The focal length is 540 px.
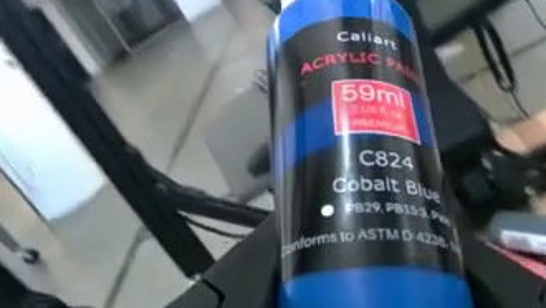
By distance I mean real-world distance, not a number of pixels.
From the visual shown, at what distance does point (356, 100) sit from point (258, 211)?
1.940 ft

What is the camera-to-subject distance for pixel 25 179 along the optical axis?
393.4 cm

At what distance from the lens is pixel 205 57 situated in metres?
5.210

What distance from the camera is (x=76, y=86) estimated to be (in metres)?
0.606

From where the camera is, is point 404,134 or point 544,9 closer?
point 404,134

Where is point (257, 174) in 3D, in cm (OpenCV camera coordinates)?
(-2.6, 3.6, 95.8)

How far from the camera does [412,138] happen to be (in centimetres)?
9.0

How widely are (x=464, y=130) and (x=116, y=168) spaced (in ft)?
1.341

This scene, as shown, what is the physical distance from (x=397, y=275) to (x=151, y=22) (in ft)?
17.421

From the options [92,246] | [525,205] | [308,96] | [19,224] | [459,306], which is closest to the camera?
[459,306]

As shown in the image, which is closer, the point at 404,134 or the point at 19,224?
the point at 404,134

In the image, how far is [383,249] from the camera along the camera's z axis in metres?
0.075

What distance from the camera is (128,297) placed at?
2812 mm

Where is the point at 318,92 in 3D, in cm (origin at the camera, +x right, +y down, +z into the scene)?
(0.8, -1.1, 9.5)

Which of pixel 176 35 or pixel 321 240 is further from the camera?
pixel 176 35

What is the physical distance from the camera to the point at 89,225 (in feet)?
12.874

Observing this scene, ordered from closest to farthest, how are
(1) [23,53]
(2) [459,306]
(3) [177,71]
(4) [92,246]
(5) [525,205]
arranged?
(2) [459,306] → (1) [23,53] → (5) [525,205] → (4) [92,246] → (3) [177,71]

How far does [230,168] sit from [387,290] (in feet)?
3.282

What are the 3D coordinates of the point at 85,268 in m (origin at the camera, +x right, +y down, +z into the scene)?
(-1.139, 0.701, 3.373)

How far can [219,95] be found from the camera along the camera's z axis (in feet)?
15.930

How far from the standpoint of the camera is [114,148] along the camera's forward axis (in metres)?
0.632

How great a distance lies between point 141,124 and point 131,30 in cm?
87.7
